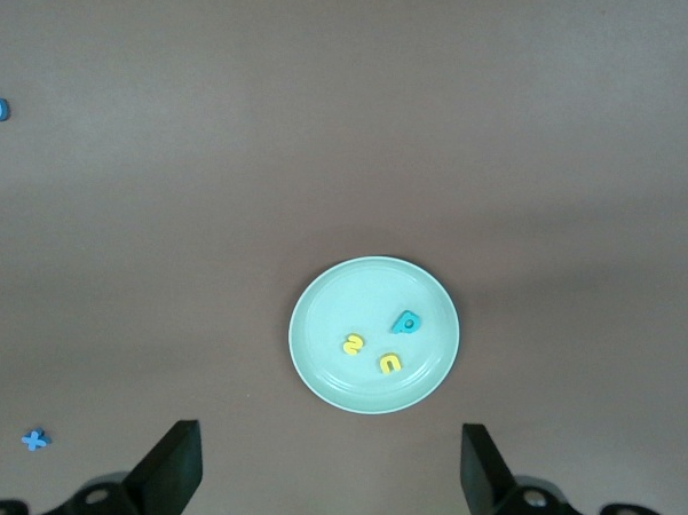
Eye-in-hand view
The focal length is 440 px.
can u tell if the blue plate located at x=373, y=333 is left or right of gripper Going by the photo, right.
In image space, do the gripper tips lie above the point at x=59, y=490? Yes.
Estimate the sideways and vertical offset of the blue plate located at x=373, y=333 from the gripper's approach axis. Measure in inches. Move 1.0 in to the right and 2.3 in down.
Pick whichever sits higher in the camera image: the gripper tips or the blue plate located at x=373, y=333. The blue plate located at x=373, y=333 is higher in the camera image.
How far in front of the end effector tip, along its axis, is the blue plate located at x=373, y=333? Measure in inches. Close to 14.5 in.
